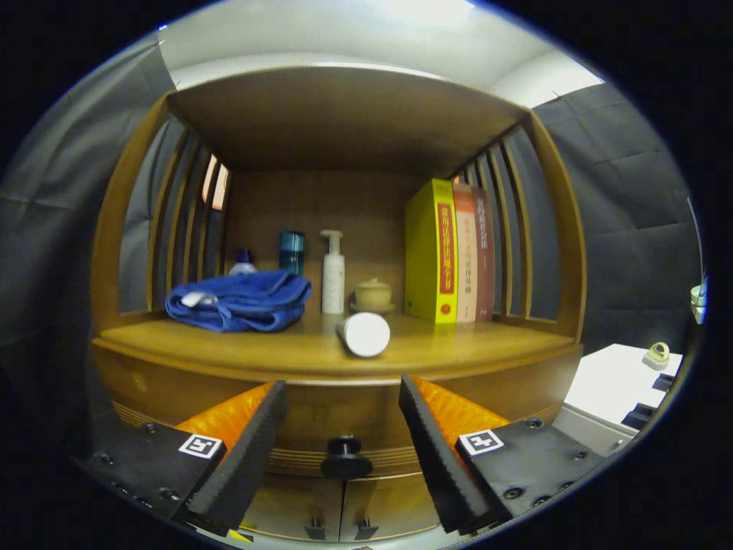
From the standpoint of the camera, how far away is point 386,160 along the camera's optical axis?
571 mm

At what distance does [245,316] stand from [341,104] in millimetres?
417

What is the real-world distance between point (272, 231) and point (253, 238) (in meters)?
0.050

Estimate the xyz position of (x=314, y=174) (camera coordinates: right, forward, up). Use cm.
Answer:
(-12.4, 57.4, 29.2)

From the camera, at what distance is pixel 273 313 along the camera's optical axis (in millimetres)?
281

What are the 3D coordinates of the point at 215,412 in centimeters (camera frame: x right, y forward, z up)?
(-7.2, 8.7, -7.6)

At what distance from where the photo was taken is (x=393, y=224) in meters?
0.606

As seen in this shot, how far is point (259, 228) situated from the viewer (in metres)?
0.554

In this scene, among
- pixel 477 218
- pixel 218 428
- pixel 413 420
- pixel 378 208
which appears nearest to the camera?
pixel 218 428

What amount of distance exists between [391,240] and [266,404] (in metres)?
0.543

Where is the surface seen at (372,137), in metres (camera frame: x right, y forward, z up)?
(0.021, 0.467, 0.341)

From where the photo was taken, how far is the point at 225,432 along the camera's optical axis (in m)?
0.072

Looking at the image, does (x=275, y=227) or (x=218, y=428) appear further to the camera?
(x=275, y=227)

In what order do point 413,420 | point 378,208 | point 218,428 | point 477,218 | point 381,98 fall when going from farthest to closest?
point 378,208, point 477,218, point 381,98, point 413,420, point 218,428

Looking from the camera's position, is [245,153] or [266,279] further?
[245,153]

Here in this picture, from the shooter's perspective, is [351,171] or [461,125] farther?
[351,171]

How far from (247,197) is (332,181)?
219 millimetres

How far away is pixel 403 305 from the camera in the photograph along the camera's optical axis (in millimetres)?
589

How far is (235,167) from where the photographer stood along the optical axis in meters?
0.529

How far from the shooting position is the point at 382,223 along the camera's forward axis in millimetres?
603

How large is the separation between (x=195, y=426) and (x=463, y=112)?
55.7 centimetres

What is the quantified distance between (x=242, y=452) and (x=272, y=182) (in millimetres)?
631

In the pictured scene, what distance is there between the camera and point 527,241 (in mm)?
356
